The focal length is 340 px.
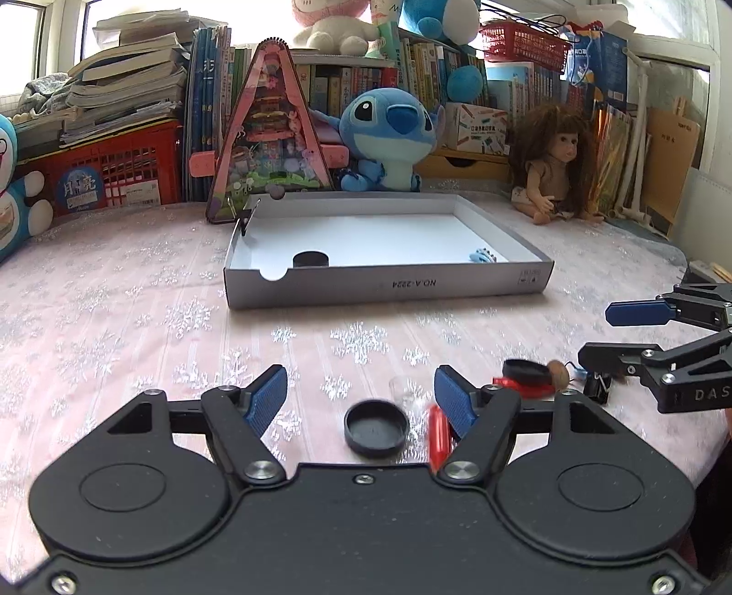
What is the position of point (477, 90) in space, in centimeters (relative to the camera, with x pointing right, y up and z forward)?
(22.4, 39.0, 56.5)

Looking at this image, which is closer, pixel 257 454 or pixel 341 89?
pixel 257 454

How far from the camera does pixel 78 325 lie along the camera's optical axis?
0.21m

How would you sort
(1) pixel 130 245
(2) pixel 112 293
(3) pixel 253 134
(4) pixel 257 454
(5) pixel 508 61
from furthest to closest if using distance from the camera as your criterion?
1. (5) pixel 508 61
2. (3) pixel 253 134
3. (1) pixel 130 245
4. (2) pixel 112 293
5. (4) pixel 257 454

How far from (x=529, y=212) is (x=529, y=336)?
39.2 centimetres

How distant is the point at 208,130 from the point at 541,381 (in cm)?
54.9

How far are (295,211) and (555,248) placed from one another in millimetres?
373

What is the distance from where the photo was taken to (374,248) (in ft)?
1.24

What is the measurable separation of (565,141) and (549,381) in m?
0.54

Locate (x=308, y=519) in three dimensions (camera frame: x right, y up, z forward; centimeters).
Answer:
(-0.9, -3.9, 4.7)

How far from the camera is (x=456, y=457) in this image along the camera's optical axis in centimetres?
6.4

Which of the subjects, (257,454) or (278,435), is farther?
(278,435)

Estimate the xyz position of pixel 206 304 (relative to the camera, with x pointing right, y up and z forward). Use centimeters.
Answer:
(-12.9, -1.3, 26.0)

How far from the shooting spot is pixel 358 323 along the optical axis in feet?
0.84

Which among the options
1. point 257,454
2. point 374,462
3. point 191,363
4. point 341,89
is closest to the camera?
point 257,454

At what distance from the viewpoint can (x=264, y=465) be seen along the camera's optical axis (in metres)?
0.06

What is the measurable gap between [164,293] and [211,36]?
41.3 centimetres

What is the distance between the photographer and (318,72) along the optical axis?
51.1 cm

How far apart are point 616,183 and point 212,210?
3.060 ft

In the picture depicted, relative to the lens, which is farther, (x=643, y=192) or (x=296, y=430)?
(x=643, y=192)

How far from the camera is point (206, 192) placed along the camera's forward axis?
0.50 meters

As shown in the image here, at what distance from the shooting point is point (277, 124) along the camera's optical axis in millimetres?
416

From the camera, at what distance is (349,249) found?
0.37m
